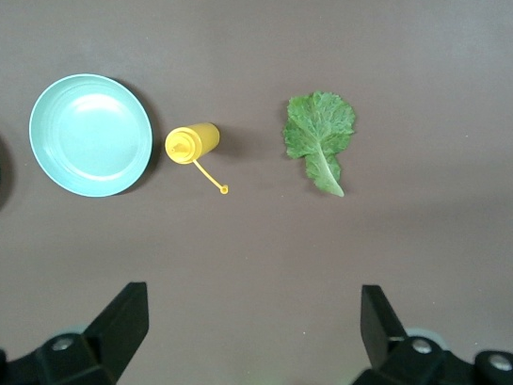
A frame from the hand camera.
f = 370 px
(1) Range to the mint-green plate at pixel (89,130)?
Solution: about 60.1 cm
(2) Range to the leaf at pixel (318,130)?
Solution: about 58.4 cm
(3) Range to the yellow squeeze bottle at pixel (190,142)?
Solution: about 45.7 cm
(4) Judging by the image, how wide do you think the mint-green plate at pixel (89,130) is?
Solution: about 20.0 cm
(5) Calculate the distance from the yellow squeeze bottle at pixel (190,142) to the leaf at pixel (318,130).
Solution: about 21.6 cm
